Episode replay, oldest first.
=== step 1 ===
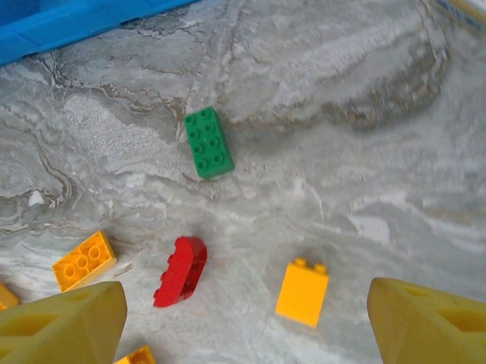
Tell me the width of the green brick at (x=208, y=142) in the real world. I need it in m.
Around 0.033 meters.
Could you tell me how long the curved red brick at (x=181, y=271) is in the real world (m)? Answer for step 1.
Around 0.062 meters.
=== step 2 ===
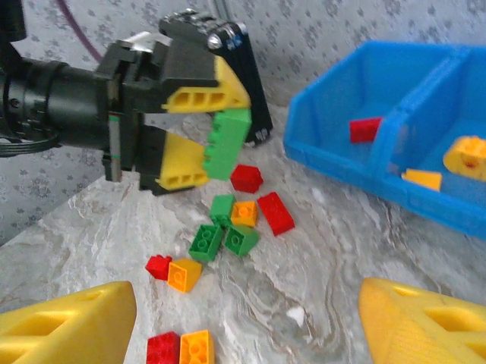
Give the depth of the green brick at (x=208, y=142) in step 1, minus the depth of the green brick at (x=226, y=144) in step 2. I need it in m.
0.051 meters.
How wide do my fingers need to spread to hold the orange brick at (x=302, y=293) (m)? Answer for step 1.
Around 0.032 meters.
